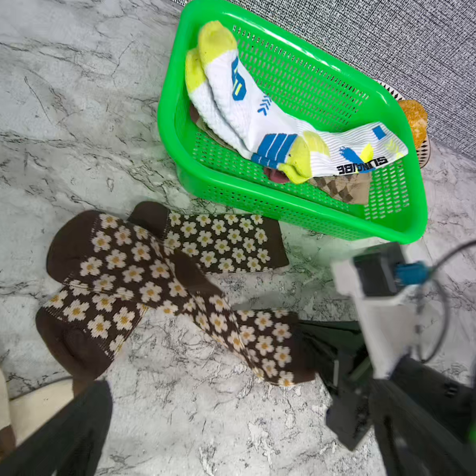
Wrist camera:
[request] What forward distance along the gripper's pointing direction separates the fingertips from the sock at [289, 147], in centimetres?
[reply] 30.6 centimetres.
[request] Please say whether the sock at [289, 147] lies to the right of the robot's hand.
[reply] Yes.
